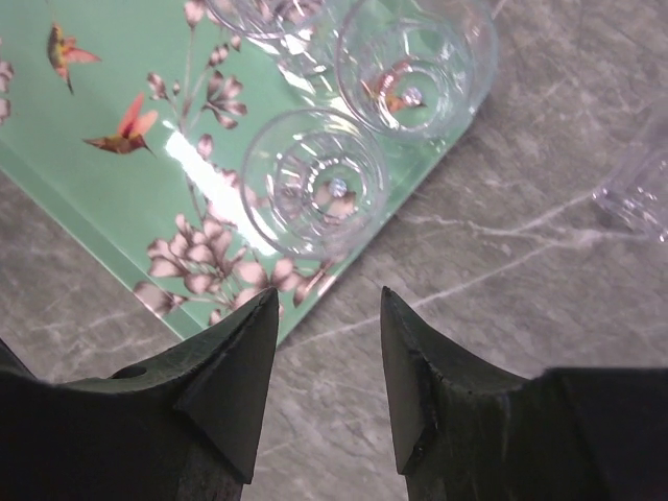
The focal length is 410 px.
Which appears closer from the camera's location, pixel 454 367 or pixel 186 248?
pixel 454 367

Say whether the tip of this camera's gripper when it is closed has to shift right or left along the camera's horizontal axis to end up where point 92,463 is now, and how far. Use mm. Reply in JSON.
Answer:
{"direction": "left", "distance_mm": 23}

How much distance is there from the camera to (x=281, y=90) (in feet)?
1.021

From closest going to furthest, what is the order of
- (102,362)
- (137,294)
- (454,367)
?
(454,367)
(137,294)
(102,362)

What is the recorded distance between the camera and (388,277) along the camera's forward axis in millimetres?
317

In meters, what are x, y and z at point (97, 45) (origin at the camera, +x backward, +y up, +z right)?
(-0.334, 0.167, -0.201)

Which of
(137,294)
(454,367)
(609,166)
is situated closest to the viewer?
(454,367)

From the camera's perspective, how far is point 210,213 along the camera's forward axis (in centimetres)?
33.2

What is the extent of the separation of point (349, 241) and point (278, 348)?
108mm

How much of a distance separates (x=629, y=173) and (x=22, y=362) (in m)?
0.539

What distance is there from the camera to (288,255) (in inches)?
12.77

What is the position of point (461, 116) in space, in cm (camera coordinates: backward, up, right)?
(-28.5, 9.2, 8.3)

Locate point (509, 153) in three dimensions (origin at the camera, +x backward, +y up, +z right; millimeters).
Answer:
(-293, 68, 120)

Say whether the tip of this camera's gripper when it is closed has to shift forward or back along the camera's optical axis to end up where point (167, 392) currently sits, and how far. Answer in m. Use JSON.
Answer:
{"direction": "back", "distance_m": 0.090}

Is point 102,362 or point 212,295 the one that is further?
point 102,362

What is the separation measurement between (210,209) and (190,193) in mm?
21

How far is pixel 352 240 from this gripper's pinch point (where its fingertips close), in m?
0.163

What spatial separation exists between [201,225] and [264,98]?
113mm

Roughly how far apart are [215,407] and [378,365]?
26.0cm

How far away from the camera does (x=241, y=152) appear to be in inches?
12.67

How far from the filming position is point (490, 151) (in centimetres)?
29.5

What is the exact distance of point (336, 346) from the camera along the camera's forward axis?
33.0 cm

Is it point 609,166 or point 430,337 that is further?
point 609,166

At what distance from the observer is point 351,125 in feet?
1.001

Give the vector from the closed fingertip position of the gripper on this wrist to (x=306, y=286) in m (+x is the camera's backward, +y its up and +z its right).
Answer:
(-0.175, -0.012, -0.023)

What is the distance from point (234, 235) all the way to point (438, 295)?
168 millimetres

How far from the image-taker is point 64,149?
0.349 m
